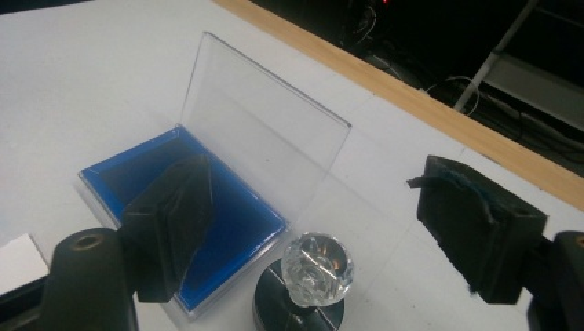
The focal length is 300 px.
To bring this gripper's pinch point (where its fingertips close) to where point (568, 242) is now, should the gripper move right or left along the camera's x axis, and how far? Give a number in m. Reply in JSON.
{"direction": "right", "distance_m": 0.047}

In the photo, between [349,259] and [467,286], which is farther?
[467,286]

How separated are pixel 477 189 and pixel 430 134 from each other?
286mm

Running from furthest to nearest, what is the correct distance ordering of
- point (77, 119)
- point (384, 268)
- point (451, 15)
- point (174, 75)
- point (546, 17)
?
point (451, 15) > point (546, 17) > point (174, 75) > point (77, 119) > point (384, 268)

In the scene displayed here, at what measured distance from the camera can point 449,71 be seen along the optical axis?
5.175 feet

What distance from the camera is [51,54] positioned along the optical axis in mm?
327

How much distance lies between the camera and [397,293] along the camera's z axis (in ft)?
0.678

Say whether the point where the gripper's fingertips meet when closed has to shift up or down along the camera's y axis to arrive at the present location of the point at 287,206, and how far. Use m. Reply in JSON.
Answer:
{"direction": "down", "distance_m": 0.023}

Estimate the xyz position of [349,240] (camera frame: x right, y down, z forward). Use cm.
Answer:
(4.5, 5.7, 22.9)

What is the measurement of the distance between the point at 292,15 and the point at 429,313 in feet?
4.758

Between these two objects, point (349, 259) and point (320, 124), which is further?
point (320, 124)

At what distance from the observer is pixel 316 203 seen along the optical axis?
0.249 m

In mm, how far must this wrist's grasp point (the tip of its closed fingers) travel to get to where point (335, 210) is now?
140

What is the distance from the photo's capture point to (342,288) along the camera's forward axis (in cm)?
13.3

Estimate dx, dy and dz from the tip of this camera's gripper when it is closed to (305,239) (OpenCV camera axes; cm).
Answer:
(-0.2, 2.7, 3.4)

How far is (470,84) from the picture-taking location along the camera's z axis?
1451 millimetres

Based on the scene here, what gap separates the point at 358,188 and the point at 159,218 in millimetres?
219

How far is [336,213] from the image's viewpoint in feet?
0.802

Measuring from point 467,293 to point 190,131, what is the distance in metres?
0.259

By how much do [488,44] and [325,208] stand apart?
60.06 inches

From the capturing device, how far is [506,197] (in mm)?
71

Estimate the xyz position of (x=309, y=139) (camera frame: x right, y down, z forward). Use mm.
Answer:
(12, -18, 201)

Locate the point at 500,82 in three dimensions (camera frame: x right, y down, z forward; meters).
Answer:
(0.979, -0.393, 1.382)

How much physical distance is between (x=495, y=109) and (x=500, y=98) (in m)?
0.059

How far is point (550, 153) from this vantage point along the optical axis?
1411 mm

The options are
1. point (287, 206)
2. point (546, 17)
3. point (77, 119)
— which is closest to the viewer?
point (287, 206)

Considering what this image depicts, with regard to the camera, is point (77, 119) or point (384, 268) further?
point (77, 119)
